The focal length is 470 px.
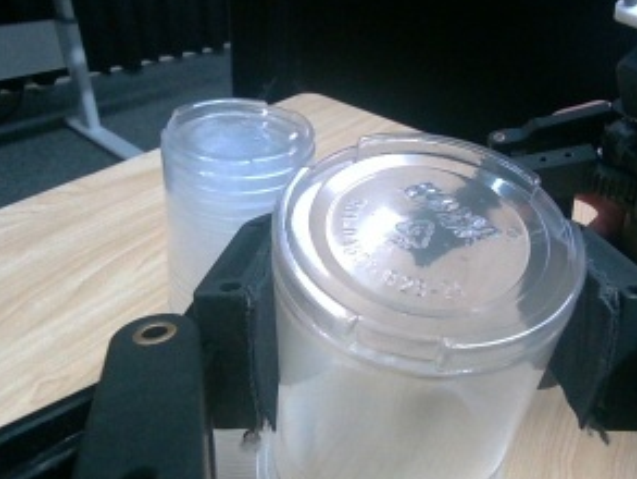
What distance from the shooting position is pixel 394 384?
7.1cm

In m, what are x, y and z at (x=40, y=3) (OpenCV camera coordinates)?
(-0.954, -0.817, 1.718)

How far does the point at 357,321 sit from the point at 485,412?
2.8 centimetres

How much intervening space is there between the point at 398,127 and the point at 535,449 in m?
0.445

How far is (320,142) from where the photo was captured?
56.2 centimetres

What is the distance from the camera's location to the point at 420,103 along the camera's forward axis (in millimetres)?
1198

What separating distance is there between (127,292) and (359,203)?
0.998ft

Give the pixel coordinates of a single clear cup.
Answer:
(418, 299)

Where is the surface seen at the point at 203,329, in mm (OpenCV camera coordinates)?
(-18, 14, 77)

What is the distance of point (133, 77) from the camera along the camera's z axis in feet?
7.241

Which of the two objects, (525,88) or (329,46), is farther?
(329,46)

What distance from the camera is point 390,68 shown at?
48.05 inches

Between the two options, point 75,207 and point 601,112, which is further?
point 75,207

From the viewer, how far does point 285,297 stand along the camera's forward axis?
0.080 metres

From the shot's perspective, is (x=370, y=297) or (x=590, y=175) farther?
(x=590, y=175)

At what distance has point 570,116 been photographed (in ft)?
0.649

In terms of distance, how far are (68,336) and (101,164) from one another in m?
1.411

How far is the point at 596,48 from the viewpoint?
881mm
